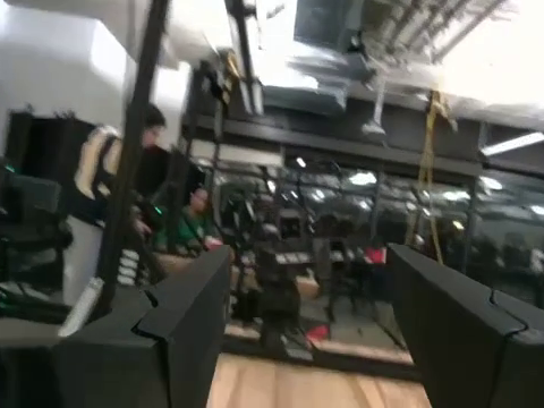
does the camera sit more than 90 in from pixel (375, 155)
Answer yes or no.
yes
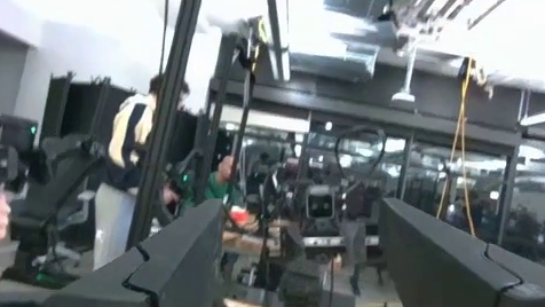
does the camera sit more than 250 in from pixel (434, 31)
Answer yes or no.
no
